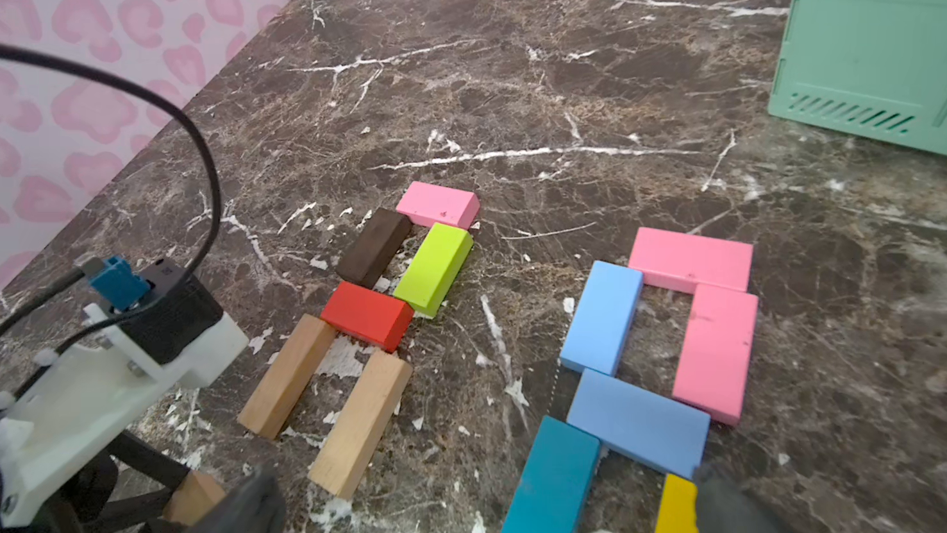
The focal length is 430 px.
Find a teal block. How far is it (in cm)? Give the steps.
Position in the image: (549, 499)
Edge pixels: (516, 489), (580, 512)
Size in the image = √((580 - 516)² + (512 - 489)²) = 68 px
Physical size ≈ 3.0 cm
Depth = focal length × physical size / size in the image = 430 × 3.0 / 68 = 19.0 cm
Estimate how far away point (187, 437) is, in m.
0.303
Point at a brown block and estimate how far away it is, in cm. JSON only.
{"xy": [374, 247], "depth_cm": 32.5}
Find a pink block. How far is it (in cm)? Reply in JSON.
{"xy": [438, 203], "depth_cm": 32.8}
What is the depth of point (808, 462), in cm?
19.0
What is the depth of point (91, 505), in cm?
17.4
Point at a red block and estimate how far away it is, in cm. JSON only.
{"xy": [367, 315], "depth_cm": 29.2}
